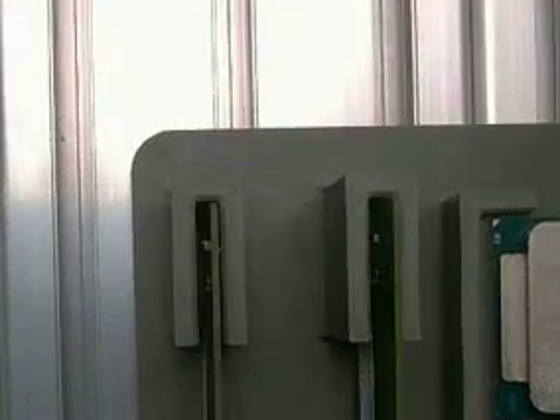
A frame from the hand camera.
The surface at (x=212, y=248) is 3.0 centimetres above the table.
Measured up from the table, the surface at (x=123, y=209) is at 0.0 centimetres.
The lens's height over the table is 19.0 centimetres.
